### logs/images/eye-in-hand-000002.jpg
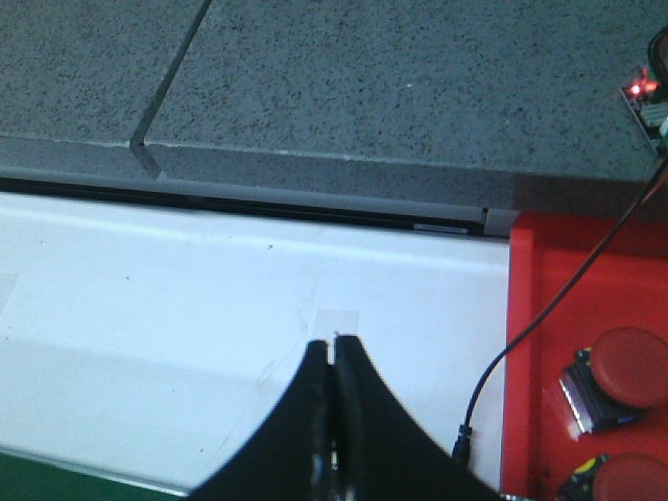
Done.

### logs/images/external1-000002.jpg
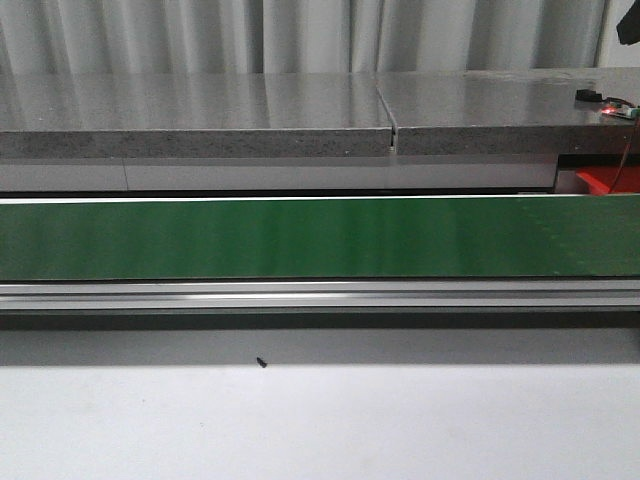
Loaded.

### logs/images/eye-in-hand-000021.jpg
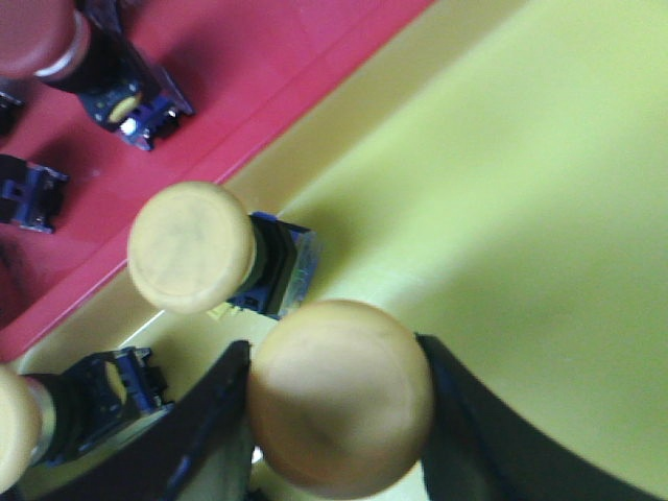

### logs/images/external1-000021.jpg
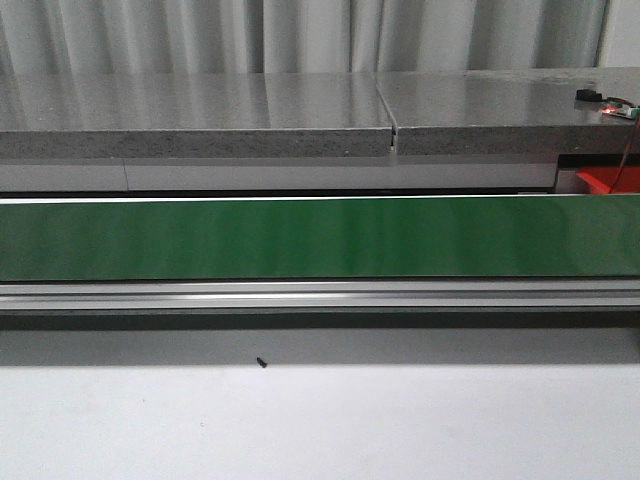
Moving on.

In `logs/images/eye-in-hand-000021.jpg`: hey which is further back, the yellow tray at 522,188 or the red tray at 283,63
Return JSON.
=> {"value": "red tray"}
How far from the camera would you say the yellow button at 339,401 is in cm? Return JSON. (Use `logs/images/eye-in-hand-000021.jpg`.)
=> {"value_cm": 9.6}
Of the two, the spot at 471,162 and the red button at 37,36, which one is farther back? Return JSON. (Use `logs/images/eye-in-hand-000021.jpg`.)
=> {"value": "spot at 471,162"}
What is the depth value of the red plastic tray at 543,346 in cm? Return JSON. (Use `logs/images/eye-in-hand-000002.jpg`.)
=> {"value_cm": 32.4}
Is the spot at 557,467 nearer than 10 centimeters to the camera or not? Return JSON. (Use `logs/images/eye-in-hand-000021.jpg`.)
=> {"value": true}
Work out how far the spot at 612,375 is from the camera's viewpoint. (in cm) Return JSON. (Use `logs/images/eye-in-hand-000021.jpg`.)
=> {"value_cm": 17.9}
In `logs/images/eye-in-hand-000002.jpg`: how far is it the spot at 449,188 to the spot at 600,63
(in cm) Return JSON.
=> {"value_cm": 11.8}
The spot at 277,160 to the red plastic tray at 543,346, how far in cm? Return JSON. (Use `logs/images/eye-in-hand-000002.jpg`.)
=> {"value_cm": 20.3}
